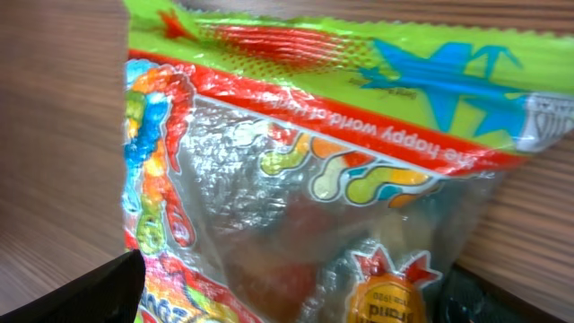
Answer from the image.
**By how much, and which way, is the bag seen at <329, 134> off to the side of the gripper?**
right by 1.3 centimetres

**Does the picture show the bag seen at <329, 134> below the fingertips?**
no

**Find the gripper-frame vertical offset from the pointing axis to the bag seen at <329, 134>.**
up by 4.3 centimetres

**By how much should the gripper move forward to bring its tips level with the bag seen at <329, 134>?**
~0.8 centimetres

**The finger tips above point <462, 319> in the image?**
yes

